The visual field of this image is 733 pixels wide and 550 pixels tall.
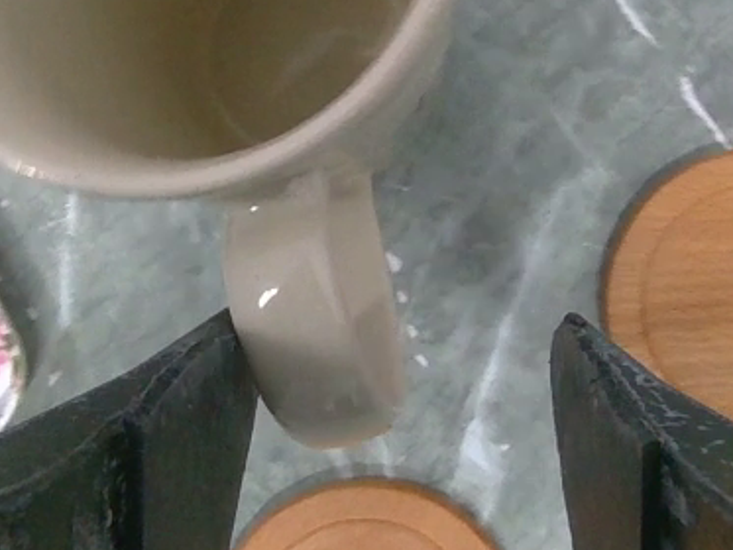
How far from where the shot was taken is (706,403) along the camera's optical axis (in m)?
0.239

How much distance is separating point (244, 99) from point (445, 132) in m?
0.060

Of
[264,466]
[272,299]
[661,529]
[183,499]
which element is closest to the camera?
[661,529]

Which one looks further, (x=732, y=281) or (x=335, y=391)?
(x=732, y=281)

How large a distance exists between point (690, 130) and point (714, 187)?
1.9 centimetres

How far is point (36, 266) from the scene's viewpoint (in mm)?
267

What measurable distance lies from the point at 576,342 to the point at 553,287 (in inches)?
5.10

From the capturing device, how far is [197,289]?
0.261m

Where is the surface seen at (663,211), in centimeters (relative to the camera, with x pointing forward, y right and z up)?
(23.7, 8.6, 1.8)

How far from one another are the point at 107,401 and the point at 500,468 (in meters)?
0.171

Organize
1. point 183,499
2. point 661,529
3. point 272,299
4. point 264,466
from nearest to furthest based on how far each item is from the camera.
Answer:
point 661,529, point 183,499, point 272,299, point 264,466

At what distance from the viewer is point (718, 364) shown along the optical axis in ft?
0.782

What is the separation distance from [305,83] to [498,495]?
5.28 inches

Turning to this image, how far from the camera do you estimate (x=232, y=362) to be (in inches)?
5.27

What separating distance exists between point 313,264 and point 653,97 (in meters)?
0.150

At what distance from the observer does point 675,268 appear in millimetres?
238

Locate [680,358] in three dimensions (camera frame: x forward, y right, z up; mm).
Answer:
(239, 91, -24)

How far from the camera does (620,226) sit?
24.4 centimetres

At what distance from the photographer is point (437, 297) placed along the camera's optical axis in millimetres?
253

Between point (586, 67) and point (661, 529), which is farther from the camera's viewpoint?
point (586, 67)

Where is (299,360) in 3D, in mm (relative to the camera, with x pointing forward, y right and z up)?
(141, -11, -14)

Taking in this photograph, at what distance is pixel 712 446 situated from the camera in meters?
0.085

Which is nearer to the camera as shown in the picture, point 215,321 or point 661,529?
point 661,529
